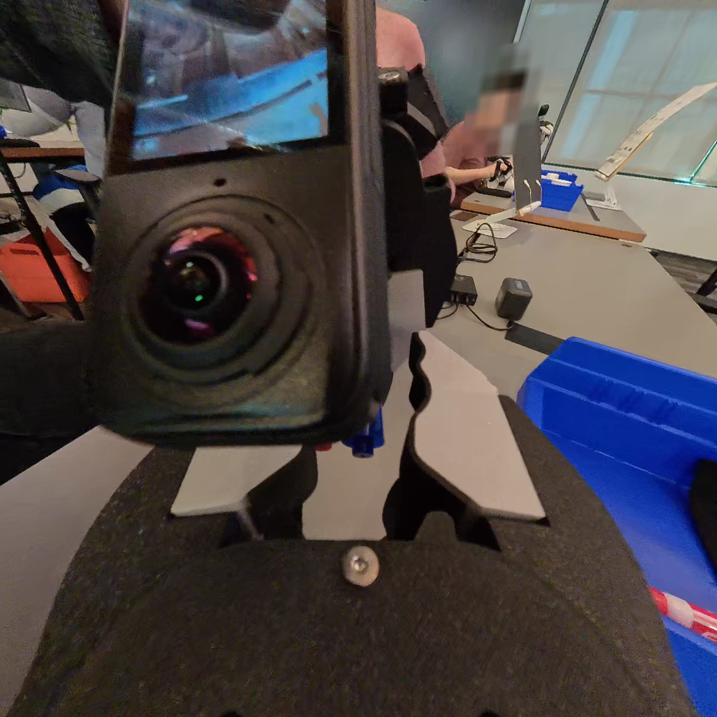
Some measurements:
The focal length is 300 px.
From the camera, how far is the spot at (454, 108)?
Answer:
Roughly 273.4 cm from the viewpoint.
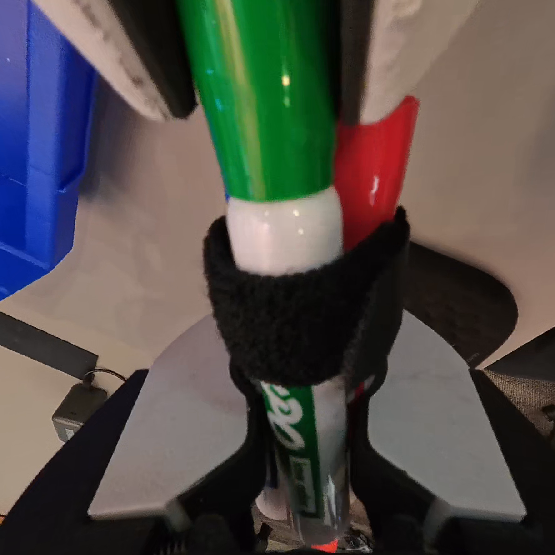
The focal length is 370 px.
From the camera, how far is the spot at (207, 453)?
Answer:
Roughly 6.9 cm from the viewpoint.
